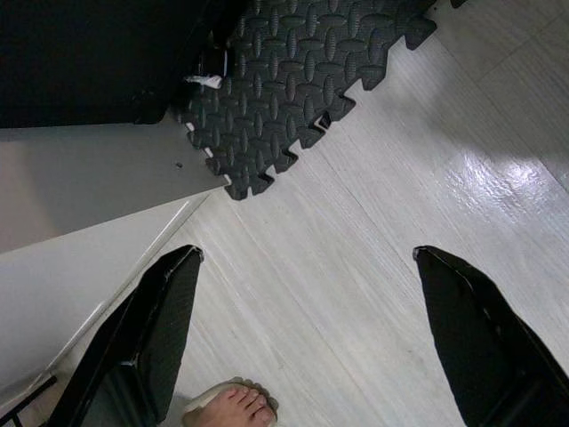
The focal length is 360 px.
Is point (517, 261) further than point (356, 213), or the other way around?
point (356, 213)

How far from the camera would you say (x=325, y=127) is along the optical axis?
51.3cm

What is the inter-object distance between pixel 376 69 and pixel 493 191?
0.208 meters

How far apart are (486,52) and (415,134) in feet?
0.389

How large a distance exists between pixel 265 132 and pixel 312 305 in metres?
0.296

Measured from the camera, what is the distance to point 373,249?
53.4 centimetres

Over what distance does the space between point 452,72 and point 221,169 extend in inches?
14.38

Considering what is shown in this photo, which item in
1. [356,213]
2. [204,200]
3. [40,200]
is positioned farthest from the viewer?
[204,200]

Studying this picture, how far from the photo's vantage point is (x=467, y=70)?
16.86 inches

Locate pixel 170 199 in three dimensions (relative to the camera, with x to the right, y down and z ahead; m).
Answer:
(-0.163, -0.018, 0.504)

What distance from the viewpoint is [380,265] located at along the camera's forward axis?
1.754ft

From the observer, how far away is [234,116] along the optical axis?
21.89 inches

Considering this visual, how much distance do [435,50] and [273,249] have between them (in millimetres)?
382

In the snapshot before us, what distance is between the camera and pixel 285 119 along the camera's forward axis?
518mm

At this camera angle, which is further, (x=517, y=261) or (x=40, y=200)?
(x=517, y=261)

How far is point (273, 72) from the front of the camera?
0.501 metres

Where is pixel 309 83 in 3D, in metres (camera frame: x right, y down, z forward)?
(0.029, -0.173, 0.483)

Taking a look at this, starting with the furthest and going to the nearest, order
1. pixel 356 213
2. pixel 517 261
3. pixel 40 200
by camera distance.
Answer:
pixel 356 213 → pixel 517 261 → pixel 40 200

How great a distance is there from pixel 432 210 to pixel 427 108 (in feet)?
0.431

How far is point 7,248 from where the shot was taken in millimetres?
319

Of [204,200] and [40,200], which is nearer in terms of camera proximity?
[40,200]

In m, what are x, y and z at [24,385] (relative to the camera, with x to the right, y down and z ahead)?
(-0.759, 0.498, 1.041)

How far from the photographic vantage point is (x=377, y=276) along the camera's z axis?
54.1 cm
